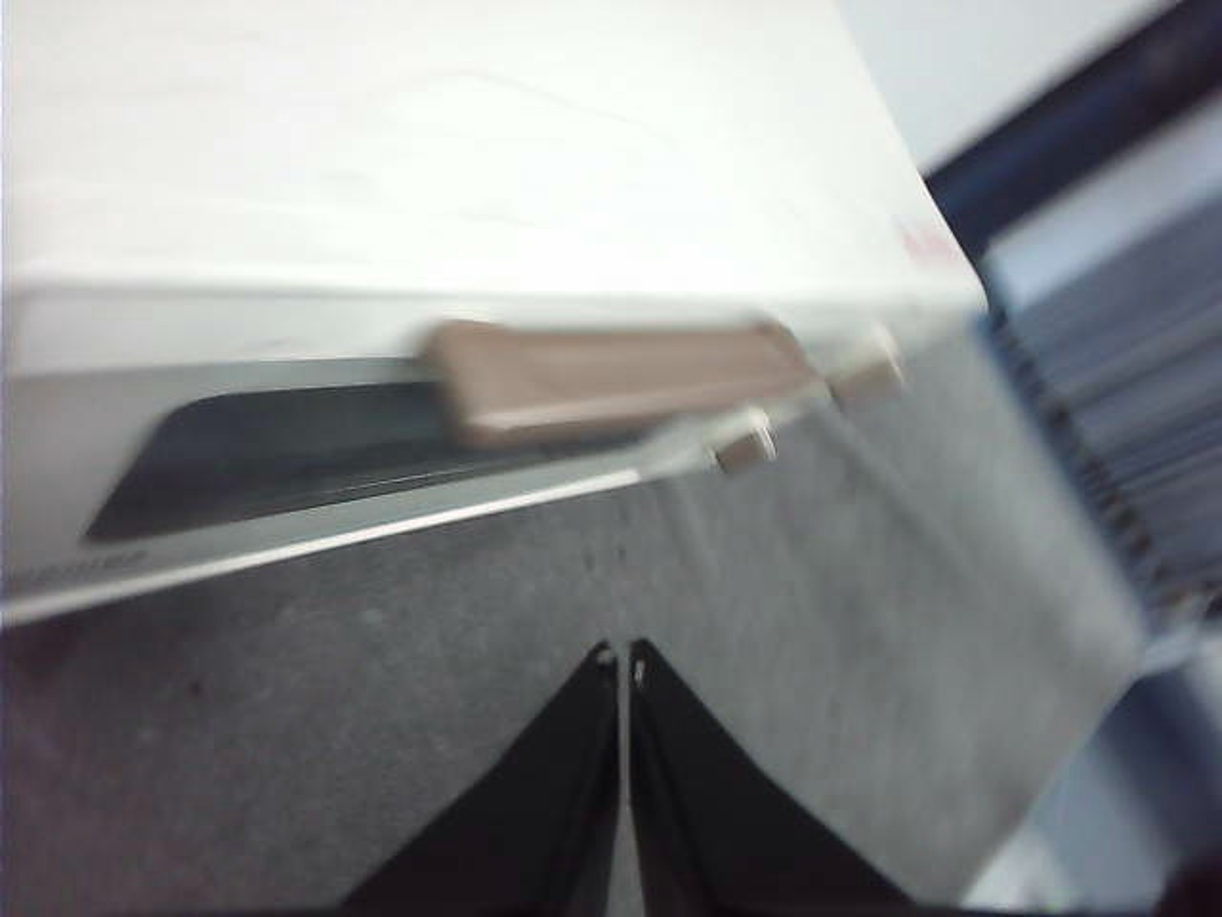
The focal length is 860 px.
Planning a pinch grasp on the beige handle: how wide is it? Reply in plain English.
I'd put it at 2.6 cm.

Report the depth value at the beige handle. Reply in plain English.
Somewhere near 20.9 cm.

